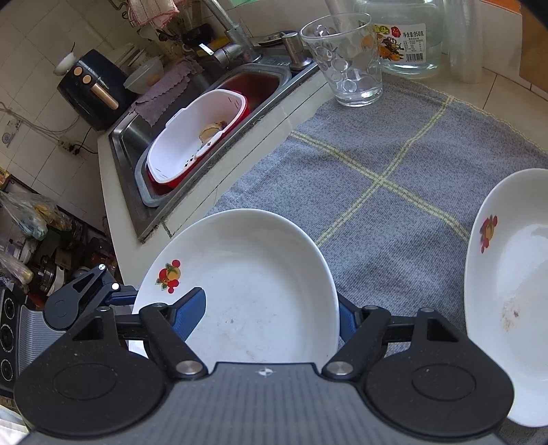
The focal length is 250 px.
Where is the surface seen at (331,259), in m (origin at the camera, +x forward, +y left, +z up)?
(0.191, -0.051, -0.019)

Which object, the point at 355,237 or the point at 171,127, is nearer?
the point at 355,237

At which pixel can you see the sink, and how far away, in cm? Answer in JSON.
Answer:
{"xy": [126, 150], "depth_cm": 60.1}

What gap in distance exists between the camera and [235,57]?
1.419 ft

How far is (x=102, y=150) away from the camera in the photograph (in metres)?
0.677

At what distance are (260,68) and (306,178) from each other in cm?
32.7

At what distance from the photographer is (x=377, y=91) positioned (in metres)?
0.234

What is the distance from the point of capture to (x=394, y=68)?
242mm

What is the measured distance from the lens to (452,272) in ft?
0.468

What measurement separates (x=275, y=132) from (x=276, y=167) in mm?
67

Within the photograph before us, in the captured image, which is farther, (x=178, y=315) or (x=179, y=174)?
(x=179, y=174)

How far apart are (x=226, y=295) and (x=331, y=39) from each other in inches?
9.30

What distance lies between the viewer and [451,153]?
17.6 cm

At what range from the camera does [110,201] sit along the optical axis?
0.443m

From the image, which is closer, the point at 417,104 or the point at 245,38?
the point at 417,104

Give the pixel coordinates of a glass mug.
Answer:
(345, 65)

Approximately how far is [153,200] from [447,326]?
394 mm

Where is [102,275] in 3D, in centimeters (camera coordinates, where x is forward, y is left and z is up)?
(21.2, 16.1, -4.0)

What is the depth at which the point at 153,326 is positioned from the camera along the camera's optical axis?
0.074 metres
